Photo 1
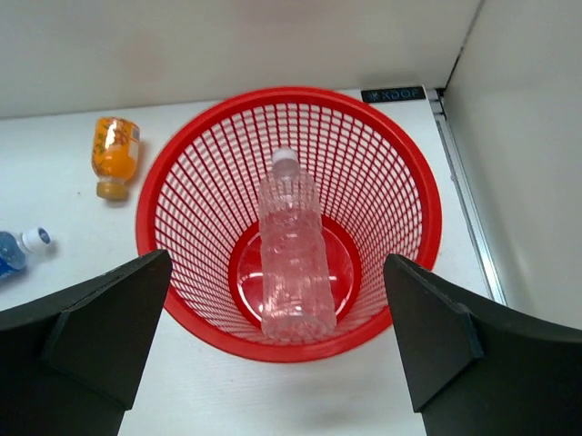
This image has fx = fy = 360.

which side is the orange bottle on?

left

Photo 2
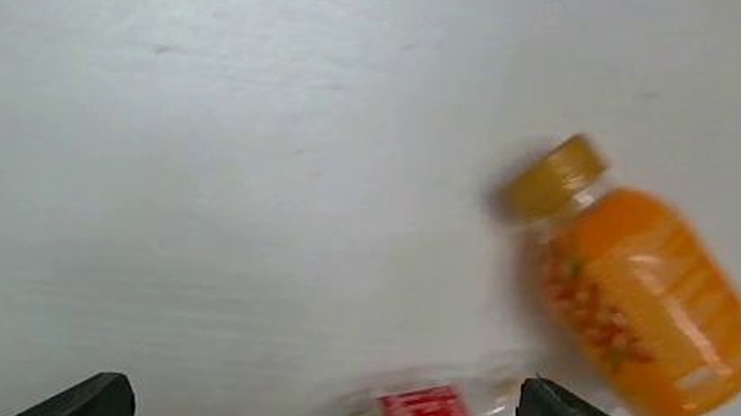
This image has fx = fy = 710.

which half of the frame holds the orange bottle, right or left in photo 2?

right

